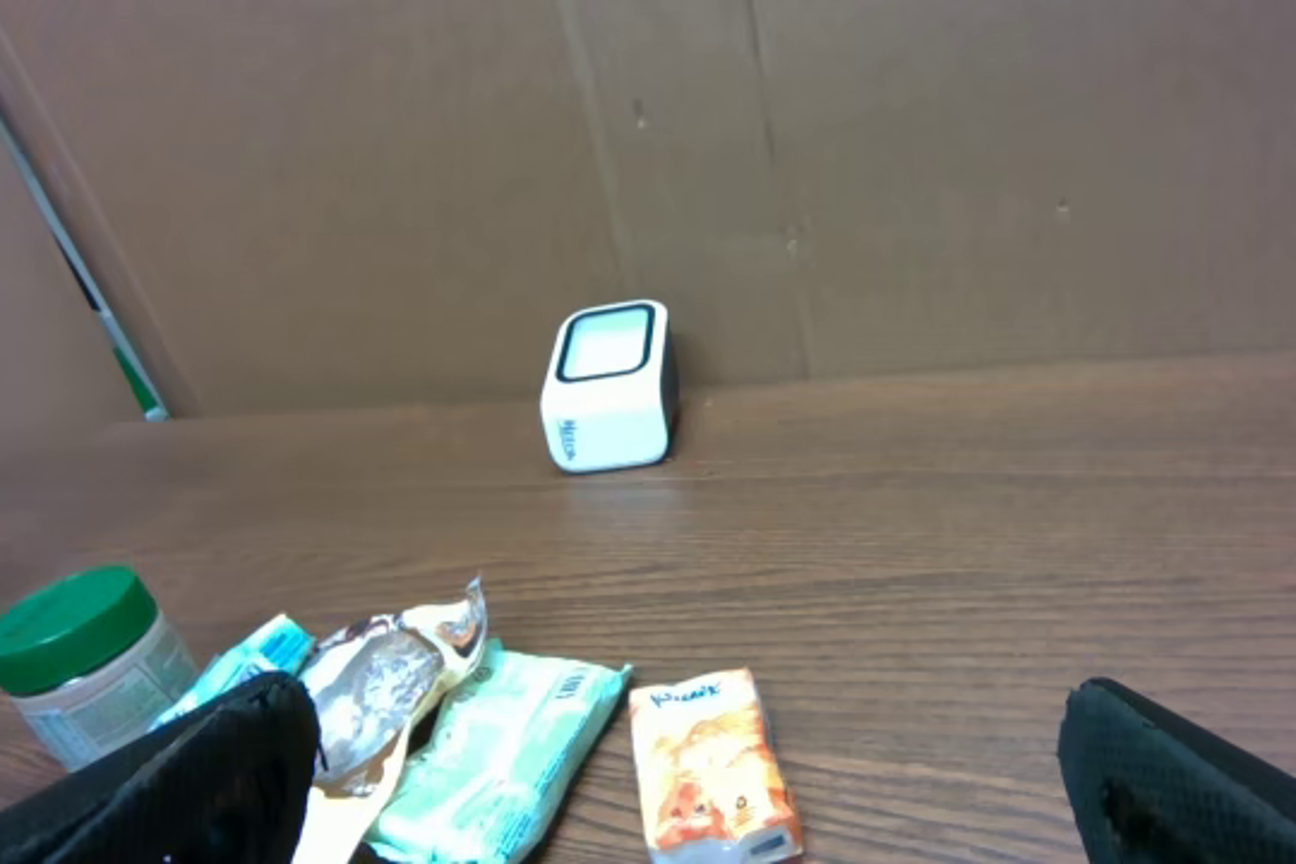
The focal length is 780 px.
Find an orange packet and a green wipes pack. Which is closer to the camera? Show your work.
Orange packet: at (718, 807), depth: about 26.3 cm
Green wipes pack: at (490, 771), depth: about 30.3 cm
Comparison: 26.3 < 30.3
Closer to the camera: orange packet
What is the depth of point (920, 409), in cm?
54.9
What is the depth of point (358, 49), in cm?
64.2
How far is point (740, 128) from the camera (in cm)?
57.0
